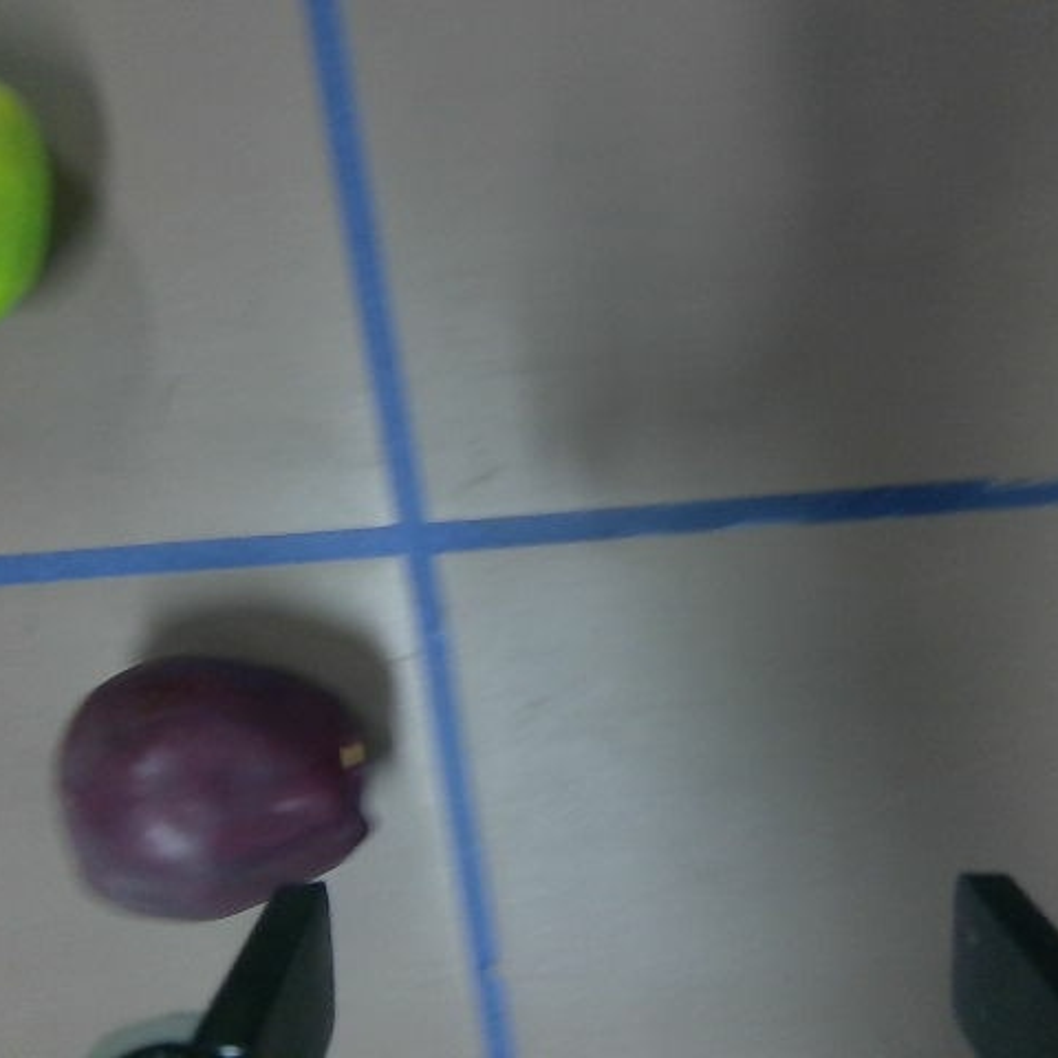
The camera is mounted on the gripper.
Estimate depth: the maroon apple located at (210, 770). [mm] Approximately 278 mm.
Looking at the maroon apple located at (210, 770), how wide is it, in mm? Approximately 81 mm.
